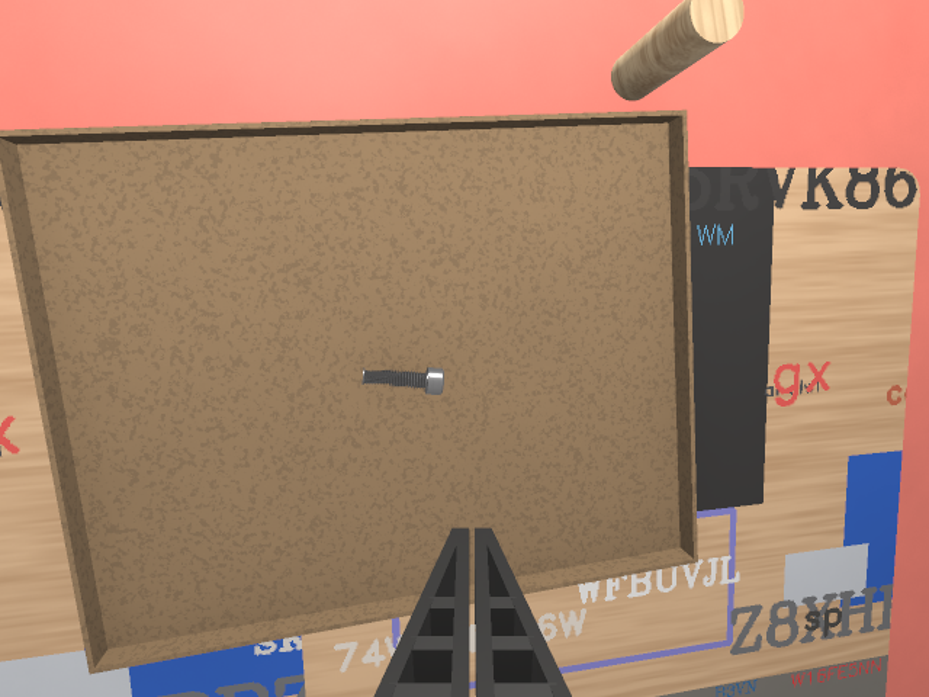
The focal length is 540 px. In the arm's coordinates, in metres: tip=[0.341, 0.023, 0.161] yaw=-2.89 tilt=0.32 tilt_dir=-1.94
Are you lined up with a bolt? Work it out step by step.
Bolt: at (408, 379)
Going straight down, the gripper lands at: (403, 383)
Gap right in the image ≈ 0.002 m
Gap up in the image ≈ 0.001 m
Image right, in the arm's axes = (cos(yaw), sin(yaw)) = (cos(-2.89), sin(-2.89)) = (-0.969, -0.249)
Image up, in the arm's axes = (-sin(yaw), cos(yaw)) = (0.249, -0.969)
Move = gap right × image right + gap up × image up = 0.002 × (-0.969, -0.249) + 0.001 × (0.249, -0.969) = (-0.002, -0.001) m
Target = tip + move = (0.341, 0.023) + (-0.002, -0.001) = (0.339, 0.022) m
Length of the move = √((-0.002)² + (-0.001)²) = 0.002 m
Lined up (within 0.02 m)? 0.002 < 0.02, so yes
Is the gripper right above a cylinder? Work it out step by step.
Cylinder: at (675, 45)
Going straight down, the gripper lands at: (403, 383)
Gap right in the image ≈ 0.105 m
Gap up in the image ≈ 0.135 m
Image right, in the arm's axes = (cos(yaw), sin(yaw)) = (cos(-2.89), sin(-2.89)) = (-0.969, -0.249)
Image up, in the arm's axes = (-sin(yaw), cos(yaw)) = (0.249, -0.969)
Move = gap right × image right + gap up × image up = 0.105 × (-0.969, -0.249) + 0.135 × (0.249, -0.969) = (-0.068, -0.157) m
Target = tip + move = (0.341, 0.023) + (-0.068, -0.157) = (0.273, -0.134) m
Length of the move = √((-0.068)² + (-0.157)²) = 0.171 m
Lined up (within 0.02 m)? 0.171 ≥ 0.02, so no
